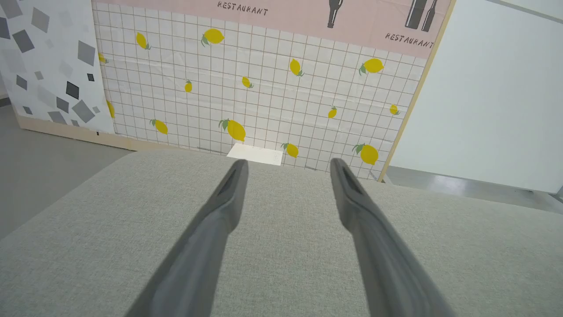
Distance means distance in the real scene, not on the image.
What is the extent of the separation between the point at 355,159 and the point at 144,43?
966 millimetres

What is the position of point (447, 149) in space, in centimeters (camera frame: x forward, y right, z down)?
(108.2, 86.0, -0.3)

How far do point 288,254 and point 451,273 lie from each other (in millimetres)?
205

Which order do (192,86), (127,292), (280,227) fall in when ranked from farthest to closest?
(192,86) > (280,227) > (127,292)

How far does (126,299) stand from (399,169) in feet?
4.130

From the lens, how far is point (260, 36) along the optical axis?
2.500ft

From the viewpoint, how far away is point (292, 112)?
2.886 feet

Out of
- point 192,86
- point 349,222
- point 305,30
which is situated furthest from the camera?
point 192,86

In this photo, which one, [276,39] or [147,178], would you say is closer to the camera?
[147,178]

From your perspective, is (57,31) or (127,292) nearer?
(127,292)

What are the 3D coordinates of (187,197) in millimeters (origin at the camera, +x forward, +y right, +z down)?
(319, -139, 69)

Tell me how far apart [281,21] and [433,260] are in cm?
77.6

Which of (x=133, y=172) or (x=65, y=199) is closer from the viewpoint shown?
(x=65, y=199)

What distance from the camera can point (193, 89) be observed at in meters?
0.870

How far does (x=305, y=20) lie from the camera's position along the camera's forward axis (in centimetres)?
73.1

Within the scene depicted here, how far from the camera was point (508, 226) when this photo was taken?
1.203 feet

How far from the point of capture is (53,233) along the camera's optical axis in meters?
0.241

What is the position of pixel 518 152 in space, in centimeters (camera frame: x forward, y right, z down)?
(105.4, 123.7, 1.4)

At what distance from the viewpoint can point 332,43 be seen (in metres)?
0.757

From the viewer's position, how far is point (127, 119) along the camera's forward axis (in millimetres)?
960

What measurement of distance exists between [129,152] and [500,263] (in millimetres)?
1288

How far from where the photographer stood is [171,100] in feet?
2.944

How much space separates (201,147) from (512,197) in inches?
67.31
